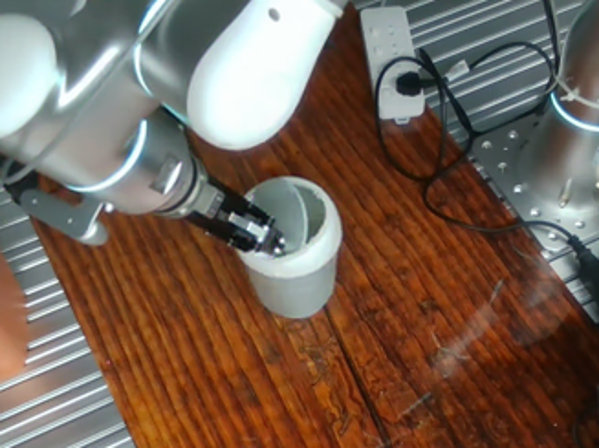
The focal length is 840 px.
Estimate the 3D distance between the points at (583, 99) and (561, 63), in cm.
5.4
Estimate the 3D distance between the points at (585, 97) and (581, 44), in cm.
7.0
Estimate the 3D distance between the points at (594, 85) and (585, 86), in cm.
1.3
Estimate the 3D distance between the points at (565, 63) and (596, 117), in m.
0.08
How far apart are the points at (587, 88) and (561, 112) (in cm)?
6.5
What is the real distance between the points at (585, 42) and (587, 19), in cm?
2.7
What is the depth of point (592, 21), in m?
0.97
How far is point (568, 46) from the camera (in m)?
1.02
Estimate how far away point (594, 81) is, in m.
1.01
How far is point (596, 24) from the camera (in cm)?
96.2
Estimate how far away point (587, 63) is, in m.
1.00
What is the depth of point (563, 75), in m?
1.05
